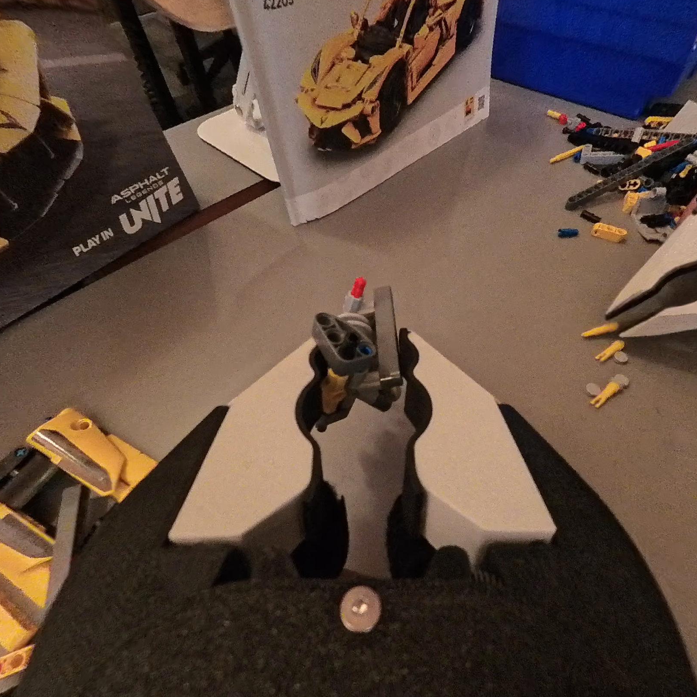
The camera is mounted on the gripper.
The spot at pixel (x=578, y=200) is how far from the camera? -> approximately 288 millimetres
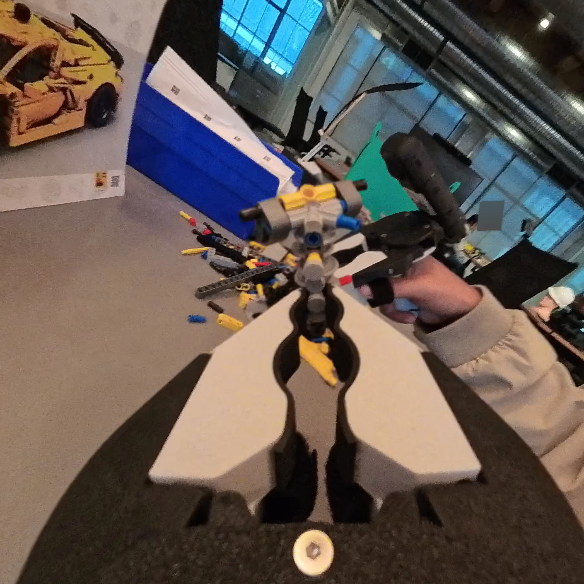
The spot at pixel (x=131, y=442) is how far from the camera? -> approximately 70 millimetres
